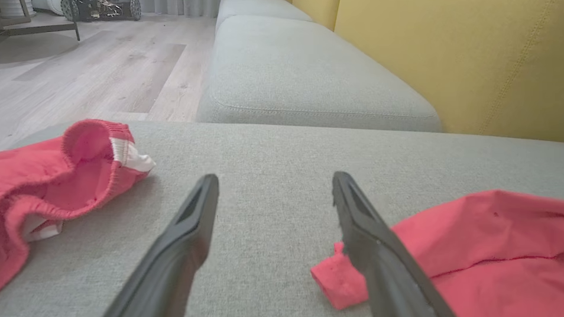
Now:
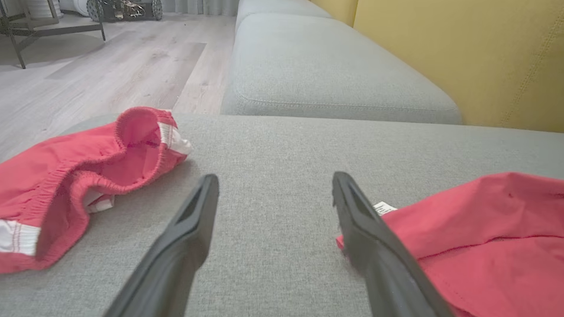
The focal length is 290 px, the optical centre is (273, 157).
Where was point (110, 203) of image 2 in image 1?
[57, 229]
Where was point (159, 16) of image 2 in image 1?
[137, 16]
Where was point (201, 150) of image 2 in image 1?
[167, 164]
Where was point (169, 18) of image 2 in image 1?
[148, 18]
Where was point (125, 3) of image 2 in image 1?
[101, 3]
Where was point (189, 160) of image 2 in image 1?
[152, 176]
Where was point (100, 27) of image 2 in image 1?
[74, 27]
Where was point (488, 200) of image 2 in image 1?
[473, 221]
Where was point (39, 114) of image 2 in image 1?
[5, 118]
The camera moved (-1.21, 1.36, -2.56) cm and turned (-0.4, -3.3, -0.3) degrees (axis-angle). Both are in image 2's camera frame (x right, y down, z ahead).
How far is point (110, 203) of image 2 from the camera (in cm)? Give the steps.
Same point in image 1: (57, 229)
Lens distortion: too large to triangulate
Estimated depth ≈ 26.6 cm
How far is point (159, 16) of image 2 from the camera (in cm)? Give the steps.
Same point in image 1: (137, 16)
Lens distortion: small
Without the rotation = (137, 16) rotated by (0.4, 3.3, 0.3) degrees = (157, 16)
Parallax in x = 157 − 159 = -2 px, too small to triangulate
Estimated depth ≈ 296.9 cm
